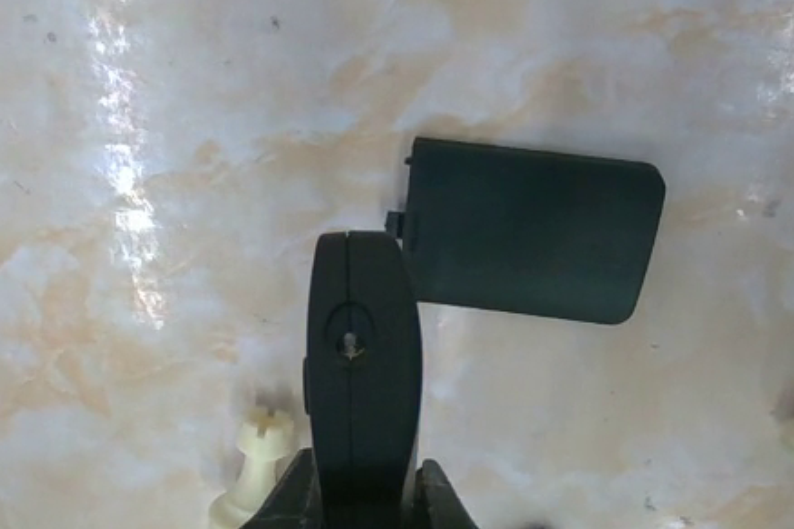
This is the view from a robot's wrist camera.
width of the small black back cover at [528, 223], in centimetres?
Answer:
3.7 cm
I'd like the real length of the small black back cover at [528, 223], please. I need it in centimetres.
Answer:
5.9 cm
